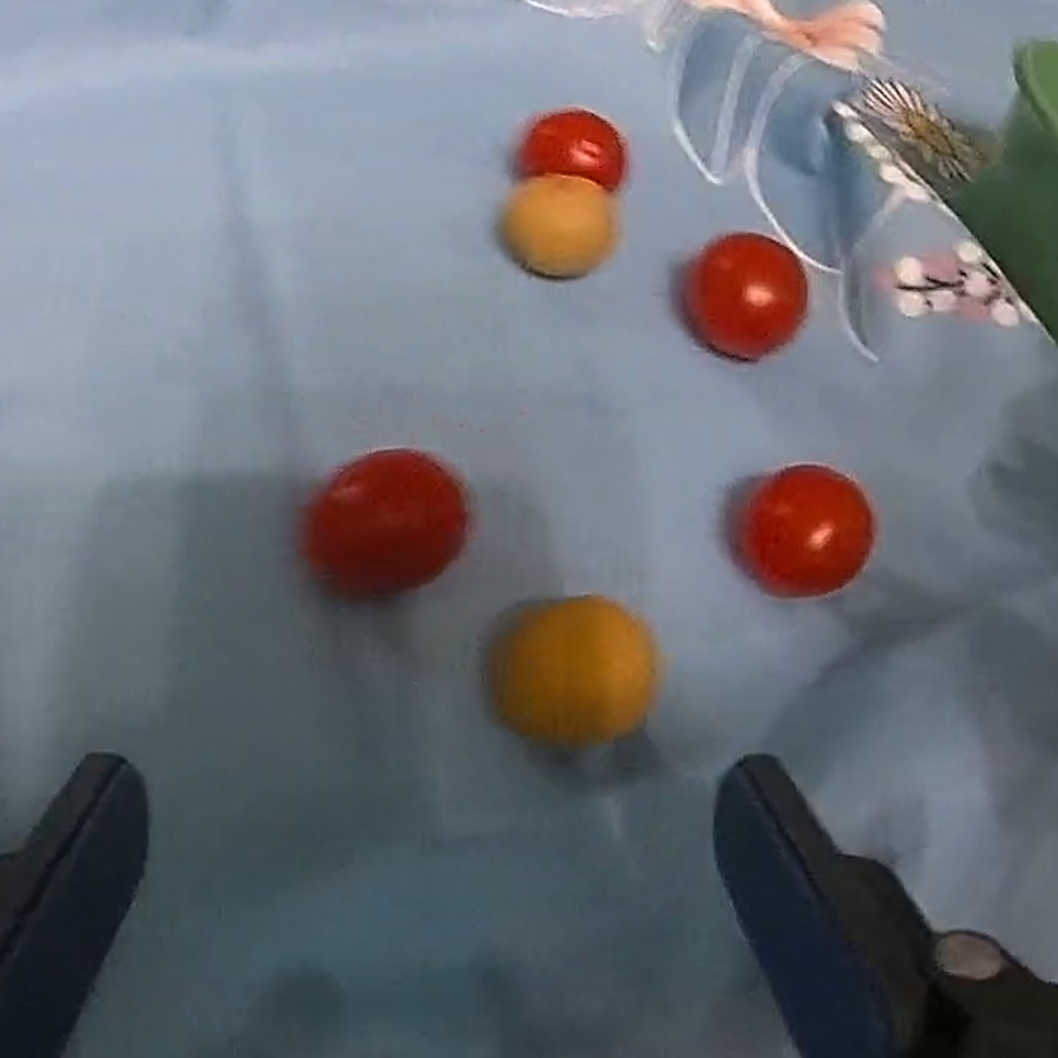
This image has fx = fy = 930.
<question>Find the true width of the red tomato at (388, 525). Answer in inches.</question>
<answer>Approximately 1.2 inches.</answer>
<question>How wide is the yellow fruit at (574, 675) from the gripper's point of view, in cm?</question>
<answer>My estimate is 2.8 centimeters.</answer>
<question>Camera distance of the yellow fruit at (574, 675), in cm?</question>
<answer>The depth is 14.8 centimeters.</answer>
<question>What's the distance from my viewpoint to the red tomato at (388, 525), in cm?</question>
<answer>The camera is 15.7 centimeters from the red tomato at (388, 525).</answer>
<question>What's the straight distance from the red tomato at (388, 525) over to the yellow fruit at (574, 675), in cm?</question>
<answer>Just about 4.0 centimeters.</answer>
